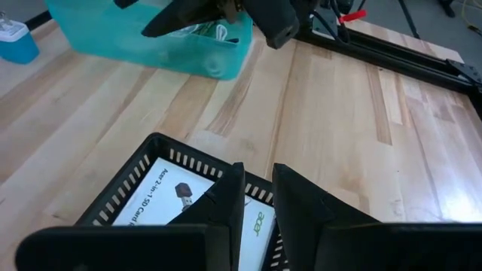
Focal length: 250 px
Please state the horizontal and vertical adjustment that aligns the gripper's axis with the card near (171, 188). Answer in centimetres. Left: 7 centimetres; down: 6 centimetres.
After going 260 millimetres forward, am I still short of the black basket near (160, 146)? No.
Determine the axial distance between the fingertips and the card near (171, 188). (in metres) 0.08 metres.
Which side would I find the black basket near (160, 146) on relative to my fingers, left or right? Left.
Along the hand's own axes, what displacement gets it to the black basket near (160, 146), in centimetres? Left: 8 centimetres; down: 3 centimetres; forward: 11 centimetres.
